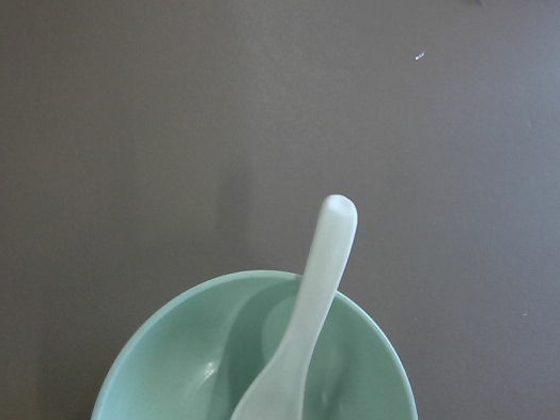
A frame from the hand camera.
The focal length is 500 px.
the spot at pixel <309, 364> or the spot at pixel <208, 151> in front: spot at pixel <309, 364>
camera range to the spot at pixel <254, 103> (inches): 11.7
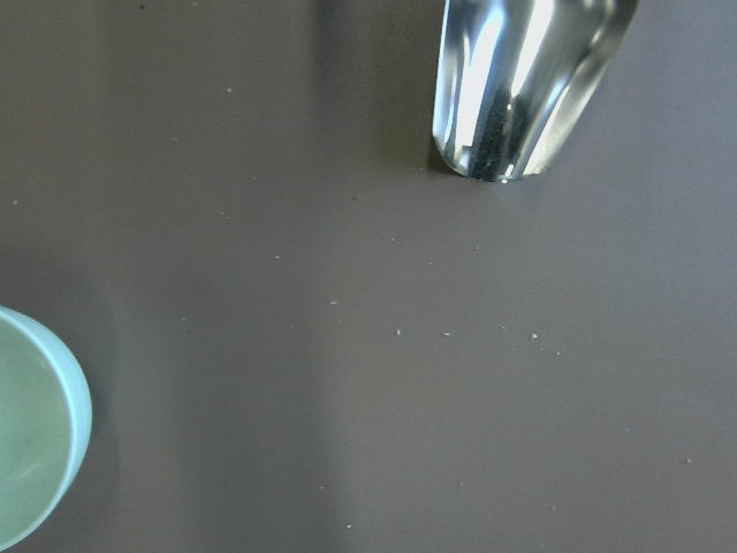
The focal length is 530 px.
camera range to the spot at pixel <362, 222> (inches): 12.4
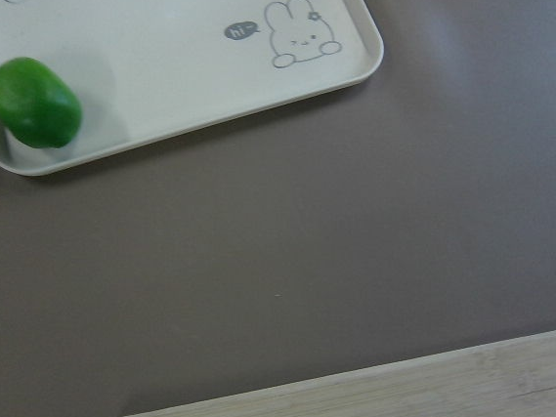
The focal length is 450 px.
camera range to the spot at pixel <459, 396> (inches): 11.7
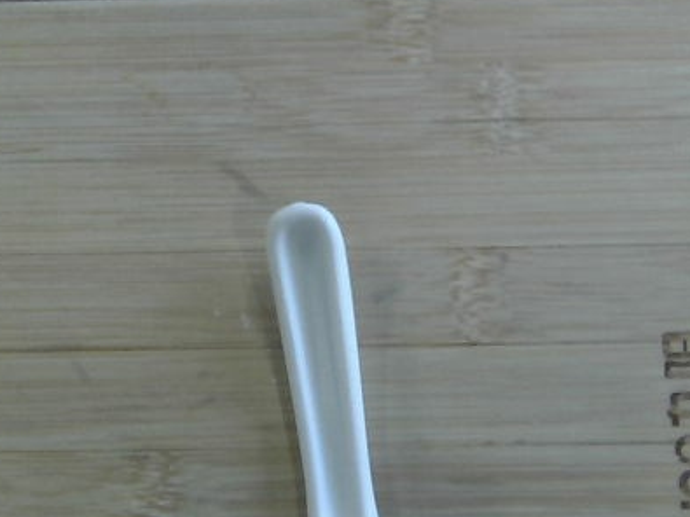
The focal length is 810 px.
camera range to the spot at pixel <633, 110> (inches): 7.5
